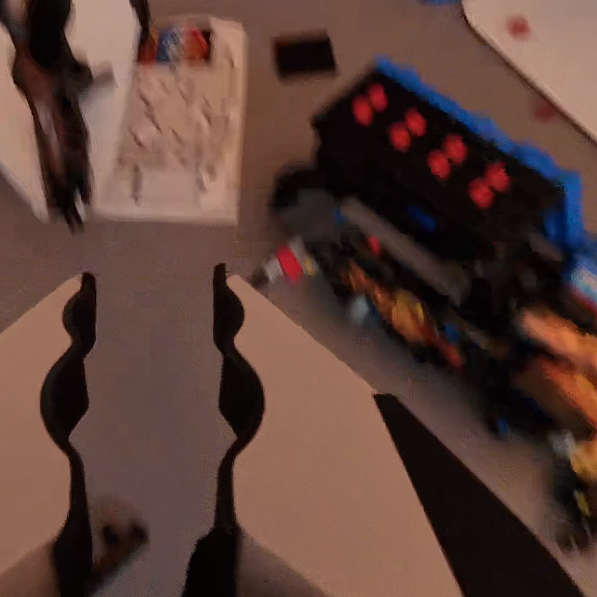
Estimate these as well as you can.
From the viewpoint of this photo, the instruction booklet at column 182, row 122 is 324 millimetres away.
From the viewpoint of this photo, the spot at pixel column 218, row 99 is 334 millimetres away.
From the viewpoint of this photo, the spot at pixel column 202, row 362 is 257 millimetres away.
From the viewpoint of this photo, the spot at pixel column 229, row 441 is 242 millimetres away.
